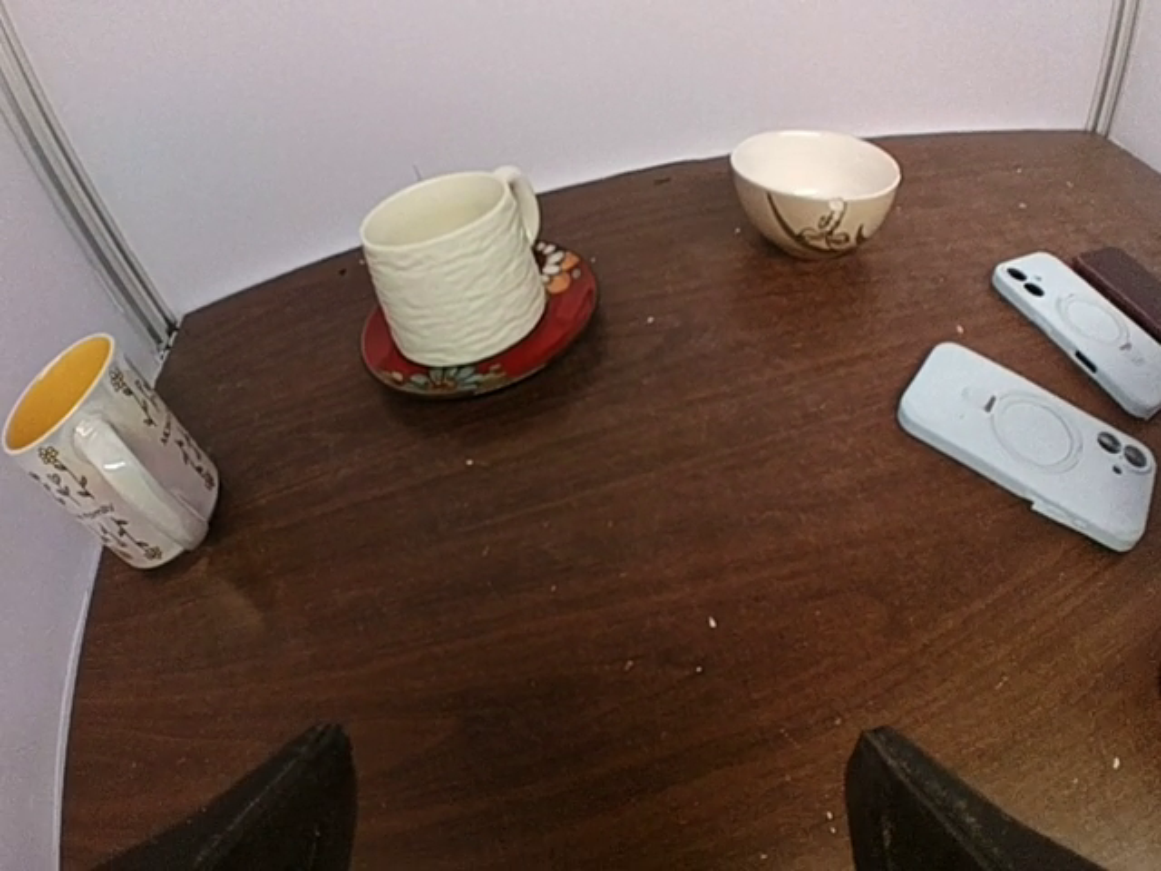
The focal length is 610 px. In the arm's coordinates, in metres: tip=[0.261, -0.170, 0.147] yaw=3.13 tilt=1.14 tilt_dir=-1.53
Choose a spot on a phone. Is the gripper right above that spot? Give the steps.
Phone: pixel (1085, 476)
Where the gripper would land: (645, 838)
Error right in the picture ~ 0.234 m
Error up in the picture ~ 0.134 m
Picture right, in the arm's axes = (cos(yaw), sin(yaw)) = (cos(3.13), sin(3.13)) = (-1.000, 0.012)
Picture up, in the arm's axes = (-sin(yaw), cos(yaw)) = (-0.012, -1.000)
Move = error right * picture right + error up * picture up = 0.234 * (-1.000, 0.012) + 0.134 * (-0.012, -1.000) = (-0.236, -0.131) m
New position = tip + move = (0.261, -0.170) + (-0.236, -0.131) = (0.025, -0.301) m
Length of the move = sqrt((-0.236)**2 + (-0.131)**2) = 0.270 m
Lined up (within 0.02 m)? 0.270 >= 0.02, so no
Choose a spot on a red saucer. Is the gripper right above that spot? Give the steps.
Red saucer: pixel (570, 282)
Where the gripper would land: (645, 838)
Error right in the picture ~ -0.037 m
Error up in the picture ~ 0.320 m
Picture right, in the arm's axes = (cos(yaw), sin(yaw)) = (cos(3.13), sin(3.13)) = (-1.000, 0.012)
Picture up, in the arm's axes = (-sin(yaw), cos(yaw)) = (-0.012, -1.000)
Move = error right * picture right + error up * picture up = -0.037 * (-1.000, 0.012) + 0.320 * (-0.012, -1.000) = (0.033, -0.320) m
New position = tip + move = (0.261, -0.170) + (0.033, -0.320) = (0.294, -0.490) m
Length of the move = sqrt(0.033**2 + (-0.320)**2) = 0.322 m
Lined up (within 0.02 m)? 0.322 >= 0.02, so no
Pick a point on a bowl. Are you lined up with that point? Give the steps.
Bowl: pixel (828, 182)
Where the gripper would land: (645, 838)
Error right in the picture ~ 0.156 m
Error up in the picture ~ 0.399 m
Picture right, in the arm's axes = (cos(yaw), sin(yaw)) = (cos(3.13), sin(3.13)) = (-1.000, 0.012)
Picture up, in the arm's axes = (-sin(yaw), cos(yaw)) = (-0.012, -1.000)
Move = error right * picture right + error up * picture up = 0.156 * (-1.000, 0.012) + 0.399 * (-0.012, -1.000) = (-0.161, -0.397) m
New position = tip + move = (0.261, -0.170) + (-0.161, -0.397) = (0.100, -0.567) m
Length of the move = sqrt((-0.161)**2 + (-0.397)**2) = 0.428 m
Lined up (within 0.02 m)? 0.428 >= 0.02, so no
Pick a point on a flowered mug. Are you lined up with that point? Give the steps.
Flowered mug: pixel (91, 430)
Where the gripper would land: (645, 838)
Error right in the picture ~ -0.249 m
Error up in the picture ~ 0.130 m
Picture right, in the arm's axes = (cos(yaw), sin(yaw)) = (cos(3.13), sin(3.13)) = (-1.000, 0.012)
Picture up, in the arm's axes = (-sin(yaw), cos(yaw)) = (-0.012, -1.000)
Move = error right * picture right + error up * picture up = -0.249 * (-1.000, 0.012) + 0.130 * (-0.012, -1.000) = (0.247, -0.133) m
New position = tip + move = (0.261, -0.170) + (0.247, -0.133) = (0.508, -0.303) m
Length of the move = sqrt(0.247**2 + (-0.133)**2) = 0.281 m
Lined up (within 0.02 m)? 0.281 >= 0.02, so no
